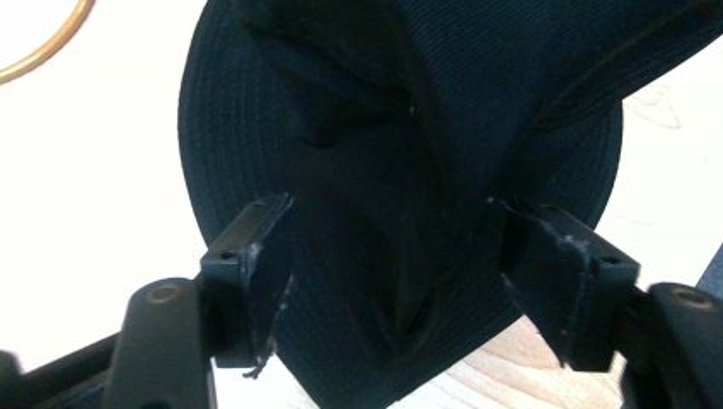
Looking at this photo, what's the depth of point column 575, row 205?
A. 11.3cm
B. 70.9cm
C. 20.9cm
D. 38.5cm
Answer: C.
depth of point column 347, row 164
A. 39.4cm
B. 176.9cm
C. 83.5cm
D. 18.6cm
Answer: D.
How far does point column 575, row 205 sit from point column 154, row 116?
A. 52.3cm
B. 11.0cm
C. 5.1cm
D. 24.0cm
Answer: D.
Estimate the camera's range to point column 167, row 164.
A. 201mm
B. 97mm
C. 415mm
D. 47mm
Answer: A.
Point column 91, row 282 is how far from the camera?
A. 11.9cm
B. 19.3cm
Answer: B.
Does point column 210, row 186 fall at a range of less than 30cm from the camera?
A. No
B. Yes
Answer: B.
